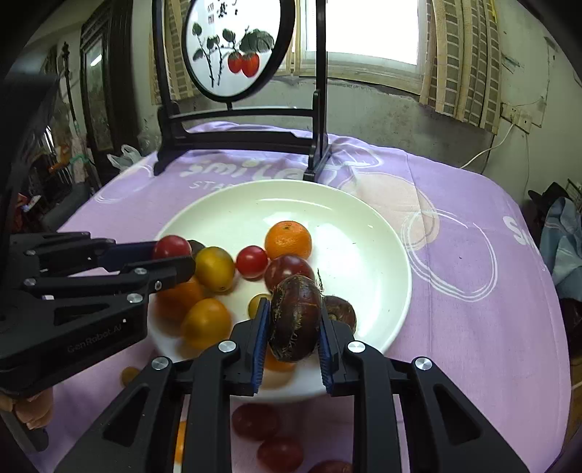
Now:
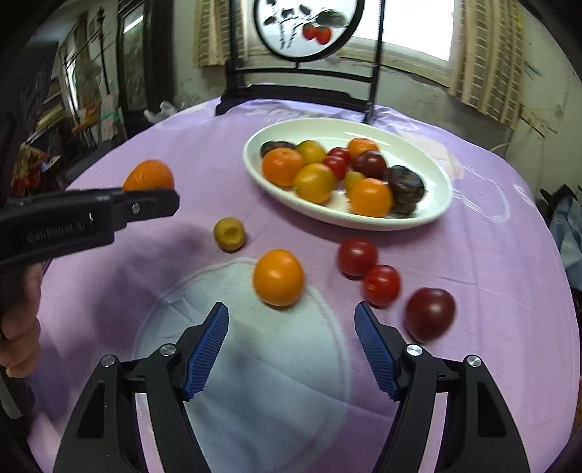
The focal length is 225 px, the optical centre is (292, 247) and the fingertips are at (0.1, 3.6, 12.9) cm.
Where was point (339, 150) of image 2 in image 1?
[253, 249]
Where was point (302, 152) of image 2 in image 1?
[201, 269]
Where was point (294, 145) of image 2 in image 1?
[198, 250]
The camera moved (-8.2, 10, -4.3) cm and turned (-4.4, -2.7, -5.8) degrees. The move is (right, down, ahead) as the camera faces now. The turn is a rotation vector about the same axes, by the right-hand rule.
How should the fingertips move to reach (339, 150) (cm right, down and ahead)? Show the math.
In image 1: (253, 249)
Lens distortion: too large to triangulate
Estimated depth ~ 24.1 cm
Right of the camera ~ 5.6 cm
Down from the camera ~ -11.4 cm
Offset = (right, down, depth) - fingertips = (5.6, -11.4, 24.1) - (0.1, 3.6, 12.9) = (5.5, -15.0, 11.2) cm
Between the fingers? no
